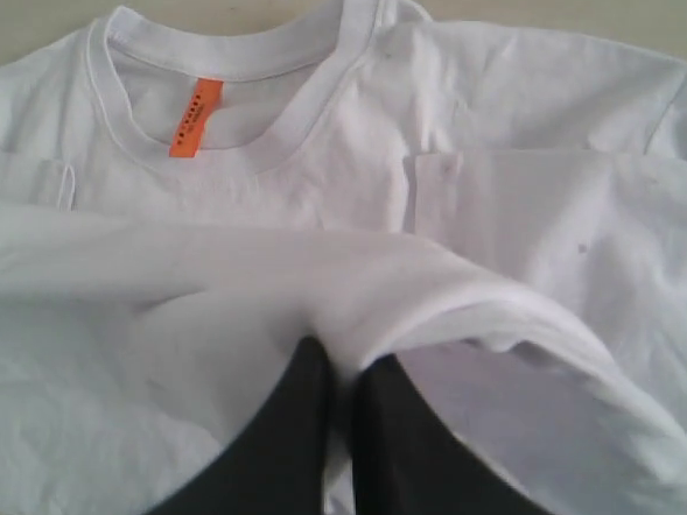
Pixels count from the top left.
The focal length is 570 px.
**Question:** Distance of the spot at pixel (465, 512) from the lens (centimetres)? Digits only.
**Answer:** 6.3

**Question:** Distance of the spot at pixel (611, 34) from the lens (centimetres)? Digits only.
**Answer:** 24.2

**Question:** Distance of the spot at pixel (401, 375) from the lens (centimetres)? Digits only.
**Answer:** 9.9

